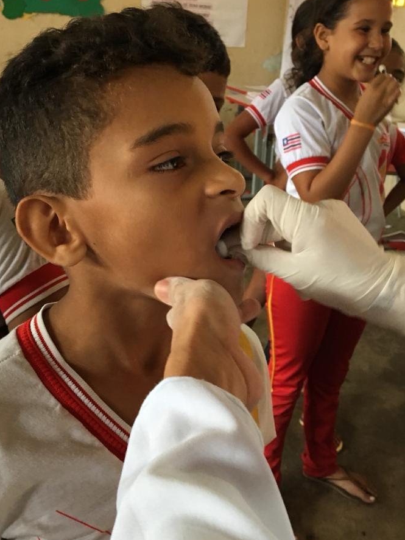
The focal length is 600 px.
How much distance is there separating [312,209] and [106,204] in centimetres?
28

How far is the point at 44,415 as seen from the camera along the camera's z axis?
76 centimetres

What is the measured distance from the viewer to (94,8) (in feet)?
15.7

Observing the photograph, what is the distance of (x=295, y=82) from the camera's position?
215 cm

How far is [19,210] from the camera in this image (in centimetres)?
81

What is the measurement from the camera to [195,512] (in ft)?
1.45

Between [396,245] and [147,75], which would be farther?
[396,245]

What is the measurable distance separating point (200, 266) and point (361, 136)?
98cm

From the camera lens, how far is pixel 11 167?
87 centimetres

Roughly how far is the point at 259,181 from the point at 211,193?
3700mm

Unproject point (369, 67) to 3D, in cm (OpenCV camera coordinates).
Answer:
(49, -59, 177)

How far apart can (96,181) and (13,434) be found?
1.09 ft

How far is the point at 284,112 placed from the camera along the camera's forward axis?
1746 mm

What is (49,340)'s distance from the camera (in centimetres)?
80

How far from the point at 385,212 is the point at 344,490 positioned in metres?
0.95

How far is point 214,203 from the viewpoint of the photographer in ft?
2.51

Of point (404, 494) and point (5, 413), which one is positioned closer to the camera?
point (5, 413)

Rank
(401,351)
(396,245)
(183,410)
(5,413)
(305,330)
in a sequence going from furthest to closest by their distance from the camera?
(396,245) → (401,351) → (305,330) → (5,413) → (183,410)

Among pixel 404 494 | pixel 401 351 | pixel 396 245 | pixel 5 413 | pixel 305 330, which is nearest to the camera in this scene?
pixel 5 413

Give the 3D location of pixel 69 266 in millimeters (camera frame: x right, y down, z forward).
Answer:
(-189, -4, 847)

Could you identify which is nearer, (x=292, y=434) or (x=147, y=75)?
(x=147, y=75)

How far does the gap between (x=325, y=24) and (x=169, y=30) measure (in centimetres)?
119

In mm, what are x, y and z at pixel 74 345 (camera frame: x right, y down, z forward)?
(-178, 105, 828)
